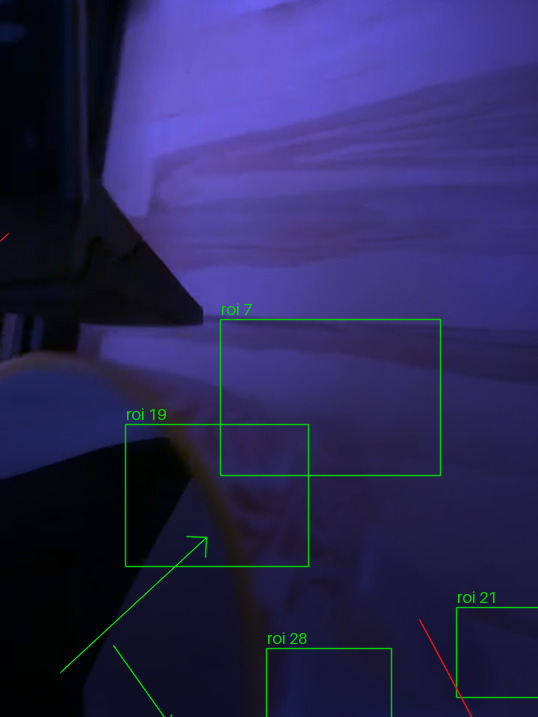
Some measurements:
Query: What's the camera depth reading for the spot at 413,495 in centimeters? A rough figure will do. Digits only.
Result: 23
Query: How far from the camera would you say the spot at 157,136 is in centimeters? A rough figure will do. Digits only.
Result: 30
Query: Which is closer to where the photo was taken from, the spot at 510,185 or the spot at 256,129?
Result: spot at 510,185
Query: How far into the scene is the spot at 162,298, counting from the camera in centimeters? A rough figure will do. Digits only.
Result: 8
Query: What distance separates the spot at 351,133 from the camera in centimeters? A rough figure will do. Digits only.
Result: 25
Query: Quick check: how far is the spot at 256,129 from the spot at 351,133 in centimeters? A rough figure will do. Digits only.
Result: 6
